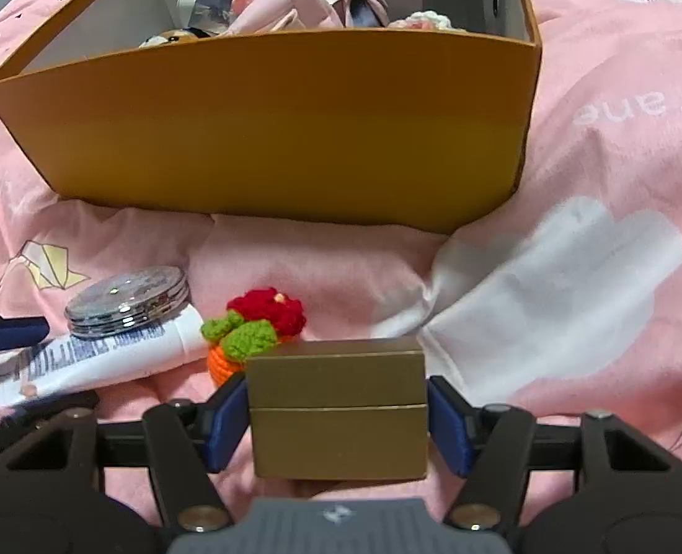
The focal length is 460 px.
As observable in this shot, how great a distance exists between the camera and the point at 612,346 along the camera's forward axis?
0.151 meters

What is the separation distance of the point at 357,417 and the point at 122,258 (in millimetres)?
202

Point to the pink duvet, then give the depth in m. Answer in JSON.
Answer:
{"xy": [625, 118], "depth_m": 0.172}

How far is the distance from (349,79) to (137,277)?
15.7 cm

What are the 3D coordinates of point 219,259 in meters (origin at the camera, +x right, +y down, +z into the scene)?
(-0.066, -0.010, 0.246)

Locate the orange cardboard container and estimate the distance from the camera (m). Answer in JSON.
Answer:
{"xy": [284, 123], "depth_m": 0.196}

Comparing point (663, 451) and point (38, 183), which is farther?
point (38, 183)

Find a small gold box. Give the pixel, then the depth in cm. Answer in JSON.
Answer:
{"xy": [338, 408], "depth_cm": 13.3}

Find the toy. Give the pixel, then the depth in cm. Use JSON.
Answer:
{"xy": [255, 331], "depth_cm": 19.7}

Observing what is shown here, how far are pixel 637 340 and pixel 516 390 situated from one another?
0.196 feet

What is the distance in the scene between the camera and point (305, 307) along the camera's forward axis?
0.230m

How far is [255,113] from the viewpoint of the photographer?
194mm

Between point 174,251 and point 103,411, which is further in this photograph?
point 174,251

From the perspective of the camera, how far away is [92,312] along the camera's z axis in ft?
0.687

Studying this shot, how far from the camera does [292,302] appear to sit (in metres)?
0.218

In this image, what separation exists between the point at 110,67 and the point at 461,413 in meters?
0.202

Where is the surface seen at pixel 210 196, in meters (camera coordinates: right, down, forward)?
(-0.074, -0.045, 0.253)

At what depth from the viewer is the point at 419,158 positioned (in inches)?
7.81

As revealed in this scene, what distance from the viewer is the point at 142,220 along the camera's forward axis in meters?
0.273

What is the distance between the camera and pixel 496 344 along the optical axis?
0.202m

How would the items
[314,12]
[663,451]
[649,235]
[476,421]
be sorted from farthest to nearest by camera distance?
[314,12]
[649,235]
[476,421]
[663,451]
